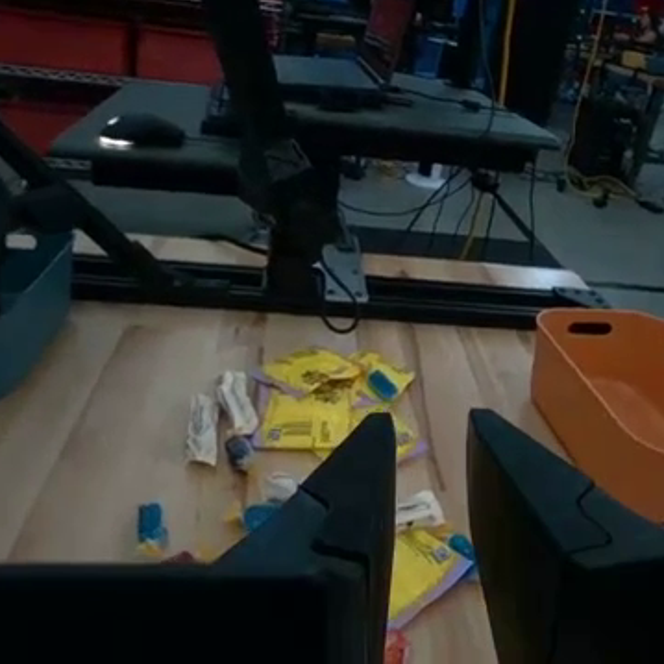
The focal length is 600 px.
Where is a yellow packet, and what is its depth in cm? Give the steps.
Pixel: (313, 367)
Endpoints: (270, 382), (346, 359)
Apparent size = √((346 - 270)² + (382 - 359)²) = 79 px
Real size ≈ 7.6 cm
Depth = focal length · real size / apparent size = 600 · 7.6 / 79 = 57.7 cm
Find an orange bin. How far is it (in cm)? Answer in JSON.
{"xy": [651, 454], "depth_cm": 40.2}
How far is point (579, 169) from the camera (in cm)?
467.6
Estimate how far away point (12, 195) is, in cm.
43.9
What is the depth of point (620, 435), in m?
0.420
